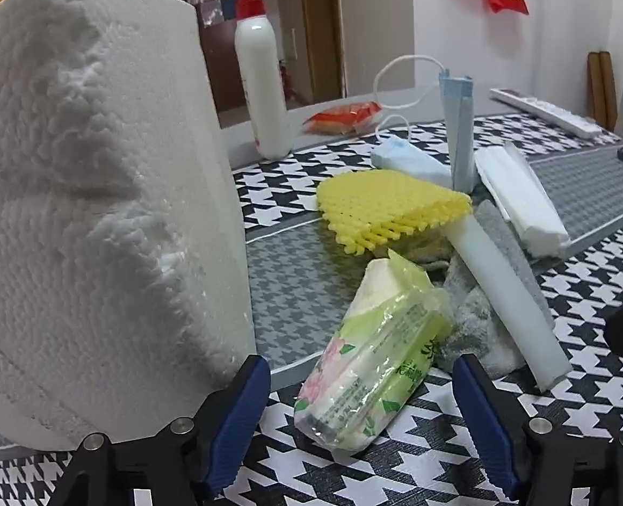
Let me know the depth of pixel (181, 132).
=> I'd estimate 0.105 m.
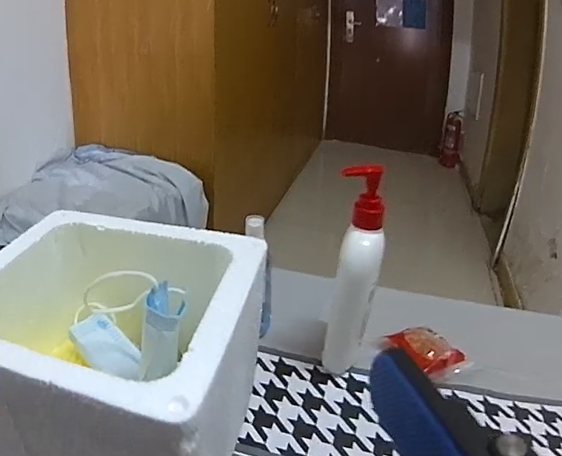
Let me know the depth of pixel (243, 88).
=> I'd estimate 1.701 m.
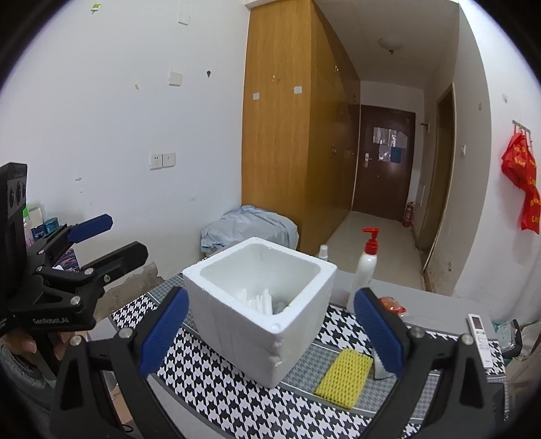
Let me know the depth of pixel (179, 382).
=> I'd estimate 0.250 m.
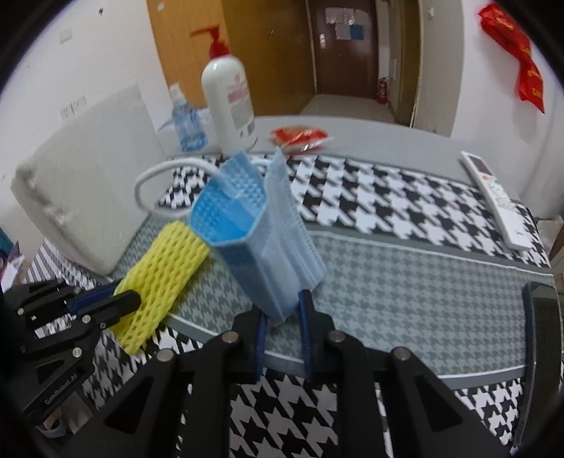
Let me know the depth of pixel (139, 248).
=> I'd estimate 0.202 m.
